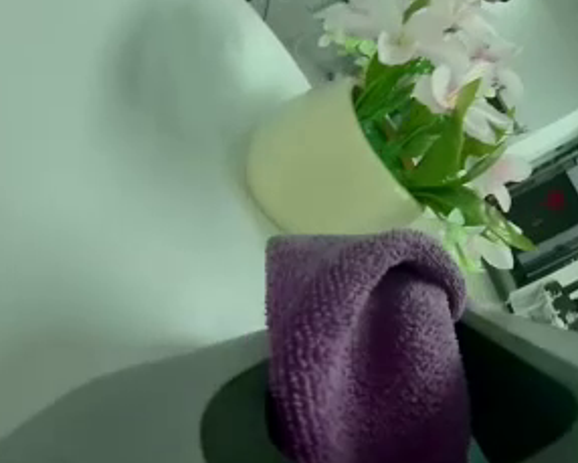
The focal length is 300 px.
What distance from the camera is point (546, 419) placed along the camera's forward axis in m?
0.064

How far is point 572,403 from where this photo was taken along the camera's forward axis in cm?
5.7

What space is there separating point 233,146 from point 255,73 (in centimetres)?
9.0

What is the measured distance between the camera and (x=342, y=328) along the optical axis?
8.2 centimetres

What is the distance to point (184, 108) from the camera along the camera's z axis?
18.2 centimetres

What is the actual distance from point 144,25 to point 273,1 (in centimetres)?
192.8

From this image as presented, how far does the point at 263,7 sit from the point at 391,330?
6.931 ft

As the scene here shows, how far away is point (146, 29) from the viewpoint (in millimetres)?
173

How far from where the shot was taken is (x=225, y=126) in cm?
20.2

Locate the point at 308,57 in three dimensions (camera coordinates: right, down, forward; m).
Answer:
(0.072, -1.312, 2.150)

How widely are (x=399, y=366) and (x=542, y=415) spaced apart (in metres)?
0.045

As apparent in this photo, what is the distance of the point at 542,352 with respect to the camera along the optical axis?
6.4cm

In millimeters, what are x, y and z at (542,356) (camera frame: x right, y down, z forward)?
(63, 39, 64)

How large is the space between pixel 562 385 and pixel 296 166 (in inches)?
6.21

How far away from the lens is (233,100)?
0.217m

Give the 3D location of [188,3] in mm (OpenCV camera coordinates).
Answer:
(-91, -167, 208)

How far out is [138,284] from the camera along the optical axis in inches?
5.22

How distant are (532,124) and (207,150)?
3.220 meters
